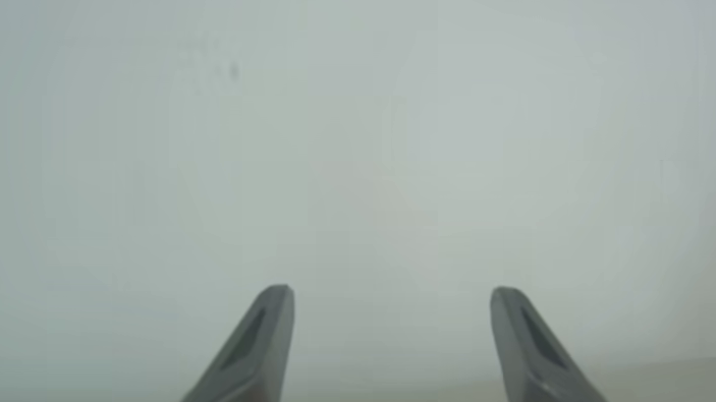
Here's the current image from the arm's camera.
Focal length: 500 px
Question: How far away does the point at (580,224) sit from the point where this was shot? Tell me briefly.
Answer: Roughly 24.4 in.

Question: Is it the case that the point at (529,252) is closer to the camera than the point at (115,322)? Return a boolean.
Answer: False

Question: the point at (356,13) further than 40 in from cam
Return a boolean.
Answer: False

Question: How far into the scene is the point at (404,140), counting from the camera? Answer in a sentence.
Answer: Its depth is about 20.8 in.

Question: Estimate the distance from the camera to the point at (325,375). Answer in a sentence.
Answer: The point at (325,375) sits about 22.2 in away.

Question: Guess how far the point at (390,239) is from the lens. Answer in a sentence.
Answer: The point at (390,239) sits about 21.6 in away.

